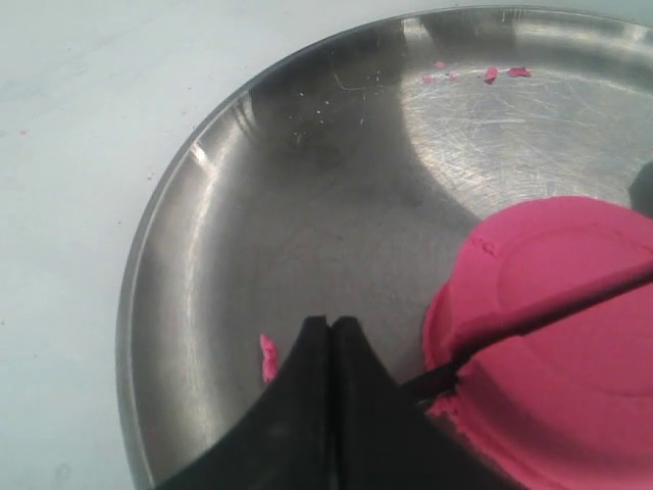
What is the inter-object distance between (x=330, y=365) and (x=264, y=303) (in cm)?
7.0

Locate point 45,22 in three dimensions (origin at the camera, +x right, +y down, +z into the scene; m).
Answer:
(-0.144, -0.102, 0.261)

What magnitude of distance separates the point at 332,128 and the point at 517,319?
11.4 centimetres

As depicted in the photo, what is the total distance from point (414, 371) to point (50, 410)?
0.328ft

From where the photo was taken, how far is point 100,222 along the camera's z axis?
0.588 ft

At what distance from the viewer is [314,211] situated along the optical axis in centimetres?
18.2

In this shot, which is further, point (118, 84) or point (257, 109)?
point (118, 84)

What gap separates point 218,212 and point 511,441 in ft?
0.374

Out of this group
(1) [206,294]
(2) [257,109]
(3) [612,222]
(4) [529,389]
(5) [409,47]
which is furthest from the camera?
(5) [409,47]

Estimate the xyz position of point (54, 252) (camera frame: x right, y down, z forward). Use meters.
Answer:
(-0.090, 0.010, 0.169)

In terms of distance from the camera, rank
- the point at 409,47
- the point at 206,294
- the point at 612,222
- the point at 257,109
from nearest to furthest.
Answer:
the point at 612,222 < the point at 206,294 < the point at 257,109 < the point at 409,47

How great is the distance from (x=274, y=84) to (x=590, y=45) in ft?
0.455

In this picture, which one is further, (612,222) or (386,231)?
(386,231)

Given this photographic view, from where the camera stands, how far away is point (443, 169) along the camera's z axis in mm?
194

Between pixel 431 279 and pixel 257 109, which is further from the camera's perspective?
pixel 257 109

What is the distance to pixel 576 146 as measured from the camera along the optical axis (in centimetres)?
19.9

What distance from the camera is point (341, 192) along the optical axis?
0.615 ft

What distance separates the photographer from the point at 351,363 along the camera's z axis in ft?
0.304

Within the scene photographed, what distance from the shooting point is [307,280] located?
16.5 cm

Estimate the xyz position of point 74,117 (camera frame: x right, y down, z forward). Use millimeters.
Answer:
(-106, -44, 216)

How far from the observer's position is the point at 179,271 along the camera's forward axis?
0.531ft

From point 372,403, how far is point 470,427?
0.182 feet

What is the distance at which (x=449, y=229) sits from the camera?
17.7 centimetres
